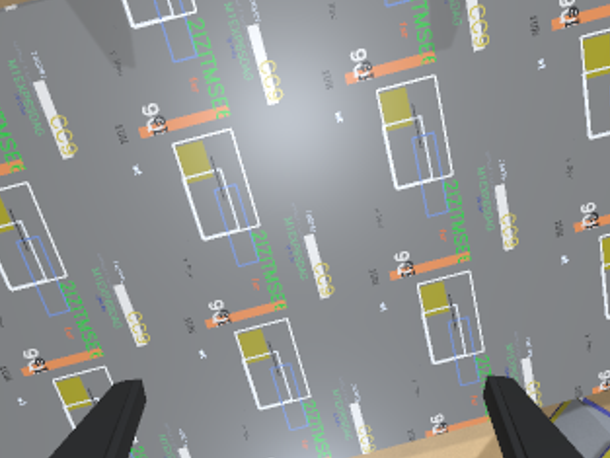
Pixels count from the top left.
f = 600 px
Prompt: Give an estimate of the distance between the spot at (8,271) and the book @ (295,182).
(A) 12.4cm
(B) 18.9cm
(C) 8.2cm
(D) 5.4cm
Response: C

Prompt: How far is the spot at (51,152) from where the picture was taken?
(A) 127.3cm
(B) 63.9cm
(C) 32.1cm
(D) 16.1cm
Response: D

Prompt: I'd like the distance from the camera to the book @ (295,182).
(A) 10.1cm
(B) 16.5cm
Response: B

